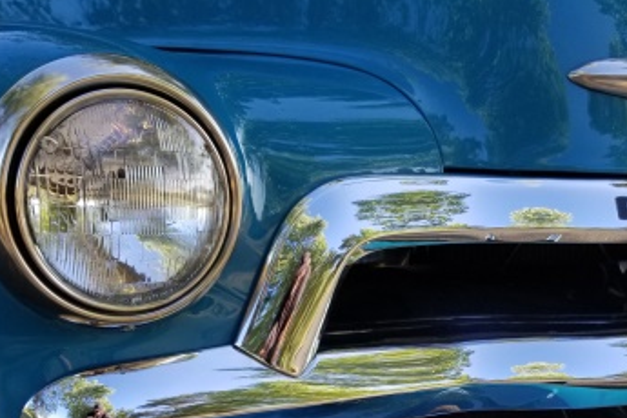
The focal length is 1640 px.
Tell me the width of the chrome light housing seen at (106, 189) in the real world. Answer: Somewhere near 0.8 feet.
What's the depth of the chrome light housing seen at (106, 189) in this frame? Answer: Approximately 4.8 feet.
